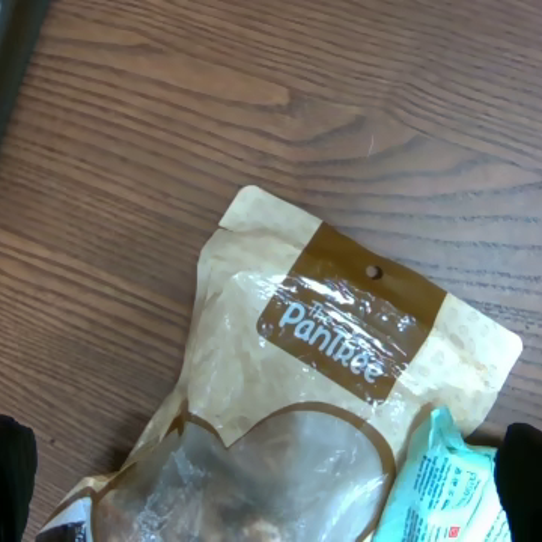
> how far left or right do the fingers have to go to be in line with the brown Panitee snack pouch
36 millimetres to the right
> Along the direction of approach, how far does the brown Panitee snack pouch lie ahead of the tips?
Roughly 116 millimetres
